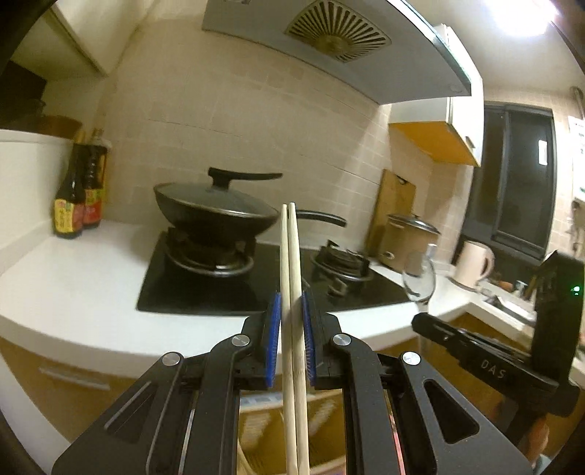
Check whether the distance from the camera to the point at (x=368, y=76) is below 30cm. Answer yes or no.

no

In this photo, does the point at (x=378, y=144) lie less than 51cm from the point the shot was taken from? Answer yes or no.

no

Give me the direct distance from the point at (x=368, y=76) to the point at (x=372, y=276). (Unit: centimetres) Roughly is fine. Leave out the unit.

80

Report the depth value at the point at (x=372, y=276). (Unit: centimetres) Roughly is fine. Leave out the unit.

72

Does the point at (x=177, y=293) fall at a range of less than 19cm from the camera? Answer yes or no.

no

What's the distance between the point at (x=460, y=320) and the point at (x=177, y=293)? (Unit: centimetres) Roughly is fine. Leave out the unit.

104

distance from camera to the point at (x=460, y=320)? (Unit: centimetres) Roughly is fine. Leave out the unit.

73

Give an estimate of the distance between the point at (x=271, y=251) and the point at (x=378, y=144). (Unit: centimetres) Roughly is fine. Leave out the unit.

76

